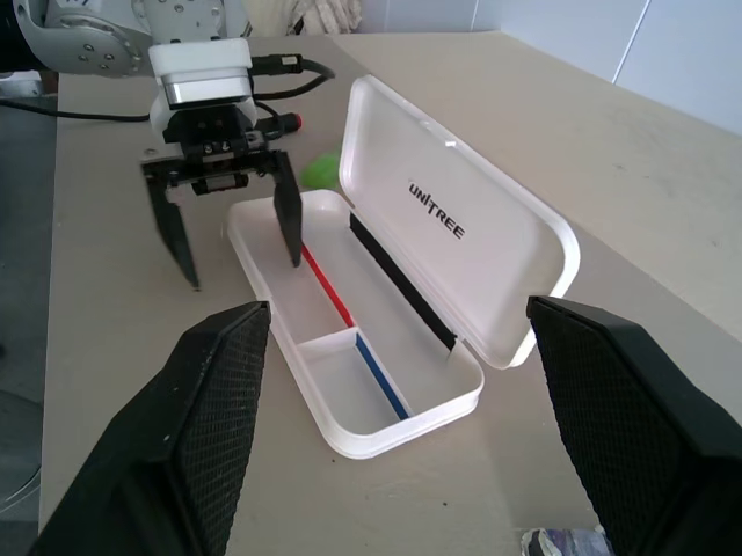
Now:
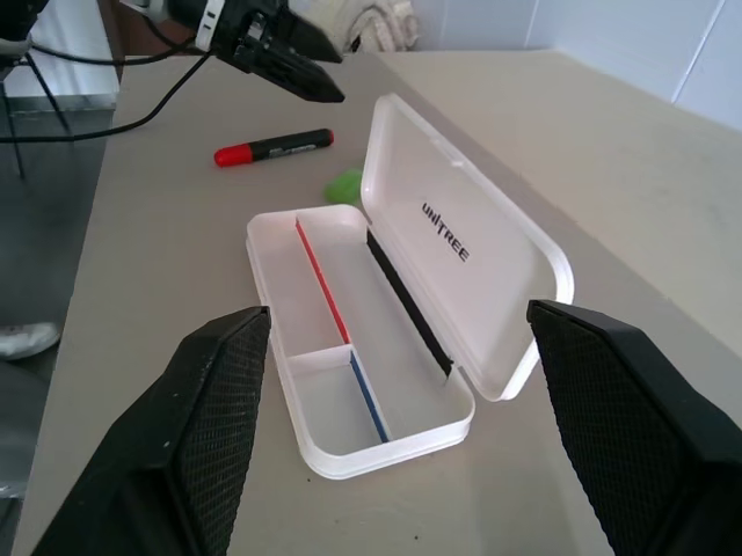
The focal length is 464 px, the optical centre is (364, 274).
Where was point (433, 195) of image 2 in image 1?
[420, 175]
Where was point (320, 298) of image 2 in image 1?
[315, 284]
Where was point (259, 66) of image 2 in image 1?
moved
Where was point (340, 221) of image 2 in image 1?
[319, 207]
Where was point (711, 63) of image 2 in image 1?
[644, 44]
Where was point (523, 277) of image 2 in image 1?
[526, 250]
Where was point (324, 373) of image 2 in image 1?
[332, 357]
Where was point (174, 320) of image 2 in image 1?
[168, 316]
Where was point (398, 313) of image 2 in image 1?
[393, 293]
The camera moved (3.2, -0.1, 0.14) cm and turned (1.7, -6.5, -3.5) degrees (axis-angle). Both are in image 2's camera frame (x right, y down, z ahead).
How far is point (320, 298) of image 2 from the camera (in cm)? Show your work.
Same point in image 1: (315, 284)
Lens distortion: small
Without the rotation = (315, 284) rotated by (-1.7, 6.5, 3.5) degrees = (367, 296)
Shift in x = 367 - 320 = 47 px
Pixels from centre = 367 - 364 = 3 px
Depth = (focal length × move right - pixels from centre × move ahead) / shift = (464 × 3.2 - 3 × 0.14) / 47 = (1484.8 - 0.42) / 47 = 1484.38 / 47 = 31.6 cm
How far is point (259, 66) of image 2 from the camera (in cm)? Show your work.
Same point in image 1: it moved, so can't triangulate
Depth ≈ 35.4 cm
